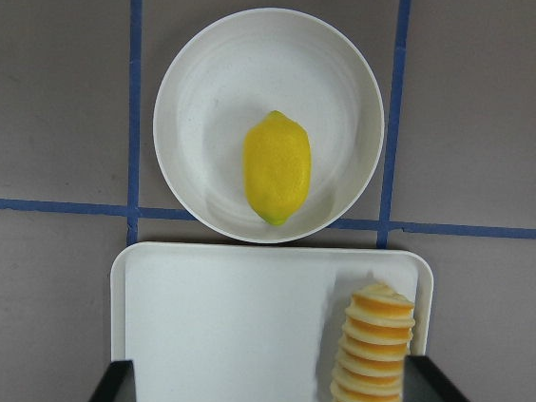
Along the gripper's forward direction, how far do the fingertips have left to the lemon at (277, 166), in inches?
roughly 7.9 inches
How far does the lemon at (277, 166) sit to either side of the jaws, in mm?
23 millimeters right
